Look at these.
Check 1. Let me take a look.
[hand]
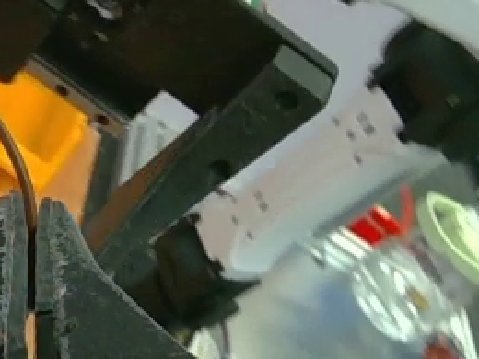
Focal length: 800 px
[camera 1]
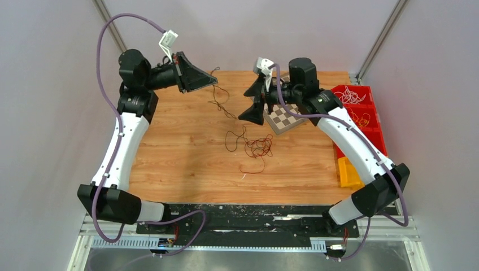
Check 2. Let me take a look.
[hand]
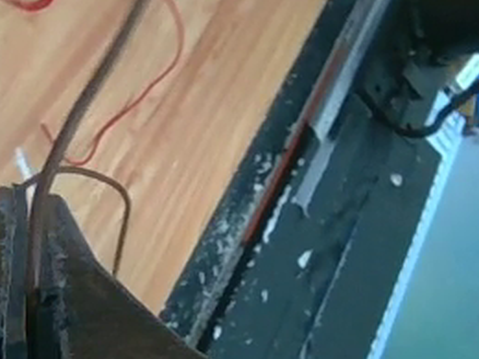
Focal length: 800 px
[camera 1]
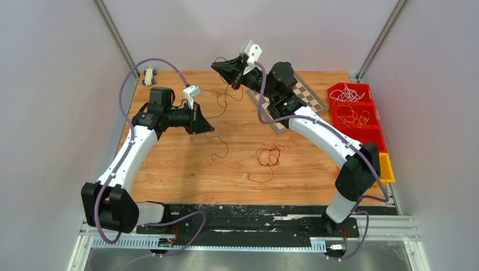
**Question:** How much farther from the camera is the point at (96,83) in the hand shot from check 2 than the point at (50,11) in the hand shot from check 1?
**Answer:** 16.2 centimetres

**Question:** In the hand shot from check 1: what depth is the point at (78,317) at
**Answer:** 8.8 centimetres

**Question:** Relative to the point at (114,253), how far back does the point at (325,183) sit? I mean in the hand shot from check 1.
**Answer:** 36.1 centimetres

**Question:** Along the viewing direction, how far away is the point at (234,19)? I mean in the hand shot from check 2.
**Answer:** 51.5 centimetres

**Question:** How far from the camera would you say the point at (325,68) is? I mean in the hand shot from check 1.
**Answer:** 25.4 centimetres

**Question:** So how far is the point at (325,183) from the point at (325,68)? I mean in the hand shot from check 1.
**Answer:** 37.8 centimetres

